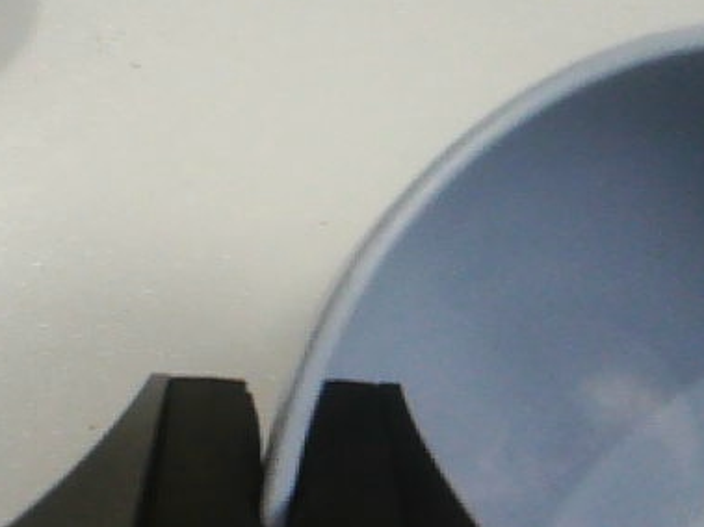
Out of the bowl @ column 628, row 394 and the spot at pixel column 10, row 401, which one is the farther away?
I'd go with the spot at pixel column 10, row 401.
What depth would a depth sensor at the camera report for the spot at pixel column 147, row 199? No need to be exact.
Around 0.33 m.
From the camera, how far is the spot at pixel column 352, row 247? No need to be exact.
Estimated at 0.34 m.
Along the viewing direction, how far away is the spot at pixel column 188, row 416? No need to be exact.
It's roughly 0.11 m from the lens.
Tell me which of the spot at pixel column 643, row 464 and the spot at pixel column 199, row 242 is more distant from the lens.
Probably the spot at pixel column 199, row 242.
Can you measure the spot at pixel column 90, row 99 to the bowl @ column 628, row 394? No need to be exact.
Around 0.25 m.
